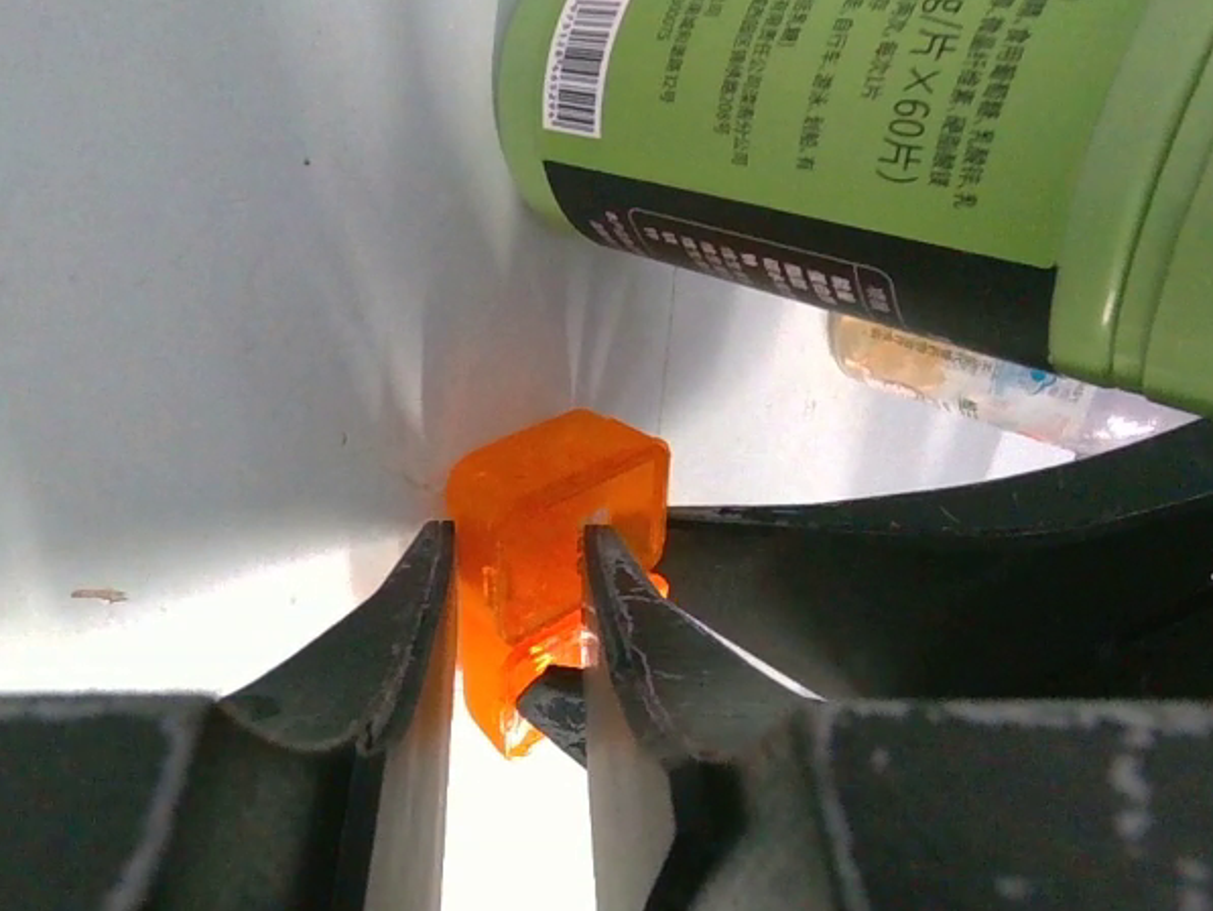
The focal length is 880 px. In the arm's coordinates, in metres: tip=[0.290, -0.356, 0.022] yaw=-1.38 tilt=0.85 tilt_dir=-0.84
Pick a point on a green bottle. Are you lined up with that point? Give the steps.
Green bottle: pixel (1027, 151)
Spot straight below the gripper: (525, 548)
Error right in the image ≈ 0.008 m
Error up in the image ≈ 0.071 m
Image right, in the arm's axes = (cos(yaw), sin(yaw)) = (cos(-1.38), sin(-1.38)) = (0.190, -0.982)
Image up, in the arm's axes = (-sin(yaw), cos(yaw)) = (0.982, 0.190)
Move = error right · image right + error up · image up = 0.008 · (0.190, -0.982) + 0.071 · (0.982, 0.190) = (0.071, 0.006) m
Target = tip + move = (0.290, -0.356) + (0.071, 0.006) = (0.361, -0.350) m
Length of the move = √(0.071² + 0.006²) = 0.071 m
Lined up (within 0.02 m)? 0.071 ≥ 0.02, so no
